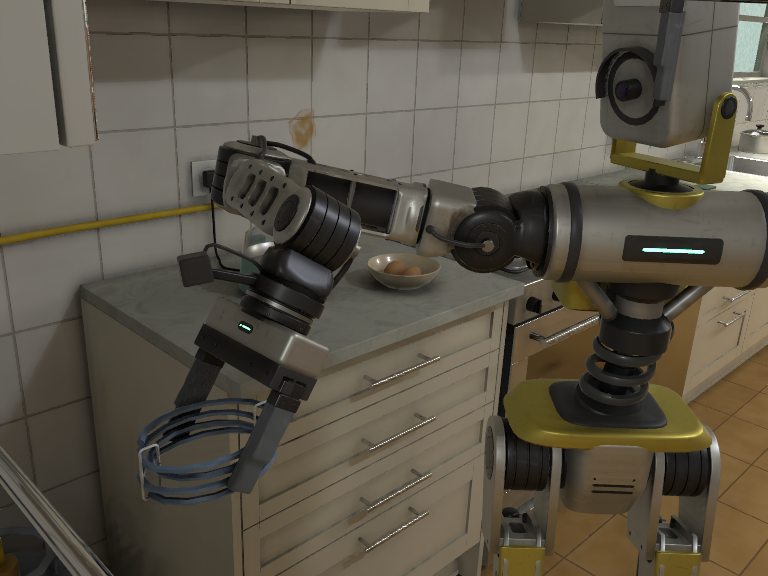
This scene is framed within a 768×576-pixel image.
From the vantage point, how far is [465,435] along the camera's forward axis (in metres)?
1.802

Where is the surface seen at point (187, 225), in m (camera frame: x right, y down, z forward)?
(-0.473, -0.150, 1.745)

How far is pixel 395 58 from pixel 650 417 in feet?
4.499

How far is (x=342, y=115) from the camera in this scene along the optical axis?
199.6 cm

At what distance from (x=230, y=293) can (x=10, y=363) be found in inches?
18.95

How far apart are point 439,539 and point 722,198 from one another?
1247mm

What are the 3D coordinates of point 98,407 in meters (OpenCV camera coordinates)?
(-0.655, 0.274, 1.665)

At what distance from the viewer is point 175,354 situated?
4.349ft

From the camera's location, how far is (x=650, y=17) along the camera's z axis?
2.621 ft

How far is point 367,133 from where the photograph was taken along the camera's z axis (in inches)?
81.83

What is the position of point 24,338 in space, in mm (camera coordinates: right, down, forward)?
(-763, 107, 1540)

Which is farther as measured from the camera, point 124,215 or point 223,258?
point 223,258

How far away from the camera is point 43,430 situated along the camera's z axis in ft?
5.335

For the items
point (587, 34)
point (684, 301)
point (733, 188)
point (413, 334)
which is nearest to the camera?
point (684, 301)

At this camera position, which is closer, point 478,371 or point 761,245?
point 761,245

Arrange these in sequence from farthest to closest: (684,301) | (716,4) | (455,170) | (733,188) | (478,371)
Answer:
(733,188), (455,170), (478,371), (684,301), (716,4)

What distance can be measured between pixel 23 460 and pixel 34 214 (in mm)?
555

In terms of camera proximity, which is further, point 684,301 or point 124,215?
point 124,215

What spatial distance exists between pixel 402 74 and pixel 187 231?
2.639 feet

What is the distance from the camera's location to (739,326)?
10.316 feet

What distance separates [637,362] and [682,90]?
15.02 inches

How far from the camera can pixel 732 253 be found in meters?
0.875

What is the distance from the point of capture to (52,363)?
1599 millimetres
